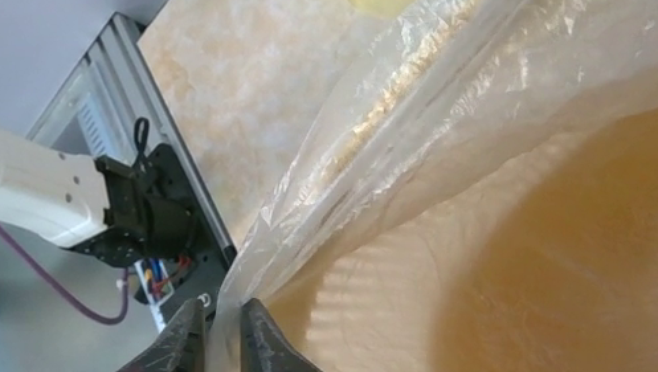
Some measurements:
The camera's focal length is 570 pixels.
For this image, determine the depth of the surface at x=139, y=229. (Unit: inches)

19.2 inches

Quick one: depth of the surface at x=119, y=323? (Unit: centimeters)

62.2 centimeters

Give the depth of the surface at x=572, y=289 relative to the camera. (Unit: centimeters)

25.0 centimeters

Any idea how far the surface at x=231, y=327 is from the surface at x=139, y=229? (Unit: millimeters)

379 millimeters

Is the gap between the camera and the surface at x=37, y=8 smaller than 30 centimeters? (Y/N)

N

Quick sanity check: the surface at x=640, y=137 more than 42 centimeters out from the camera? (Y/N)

N

